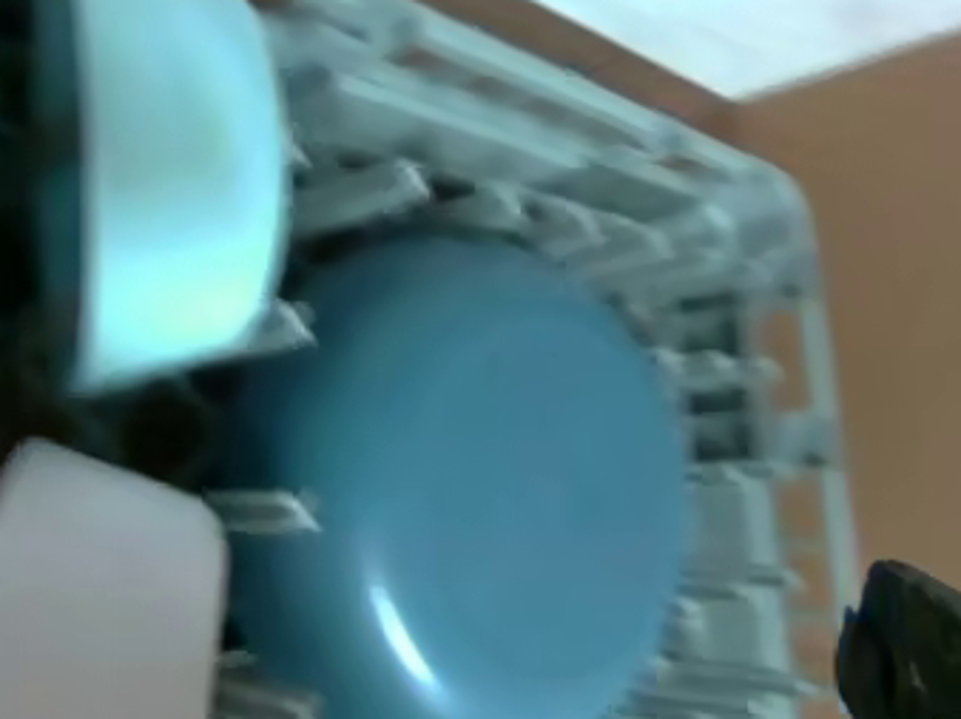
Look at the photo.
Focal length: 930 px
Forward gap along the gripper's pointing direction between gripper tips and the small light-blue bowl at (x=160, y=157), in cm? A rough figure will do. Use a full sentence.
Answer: Looking down the gripper's axis, the fingertips are behind the small light-blue bowl at (x=160, y=157) by 12 centimeters.
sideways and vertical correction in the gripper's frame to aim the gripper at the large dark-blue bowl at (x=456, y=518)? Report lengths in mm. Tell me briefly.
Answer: Shift 24 millimeters right and 106 millimeters down.
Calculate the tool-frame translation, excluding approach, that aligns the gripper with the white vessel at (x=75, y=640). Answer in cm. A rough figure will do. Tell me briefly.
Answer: It's 6 centimeters left and 6 centimeters down.
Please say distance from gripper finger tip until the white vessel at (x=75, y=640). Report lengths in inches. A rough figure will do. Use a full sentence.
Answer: From the end effector fingertips to the white vessel at (x=75, y=640) it is 4 inches.
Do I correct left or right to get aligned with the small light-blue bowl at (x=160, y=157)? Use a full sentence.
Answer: The small light-blue bowl at (x=160, y=157) is positioned to the gripper's left.
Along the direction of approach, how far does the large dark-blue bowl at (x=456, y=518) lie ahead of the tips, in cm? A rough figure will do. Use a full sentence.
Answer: Along where the gripper points, the separation between its tips and the large dark-blue bowl at (x=456, y=518) is 16 centimeters.
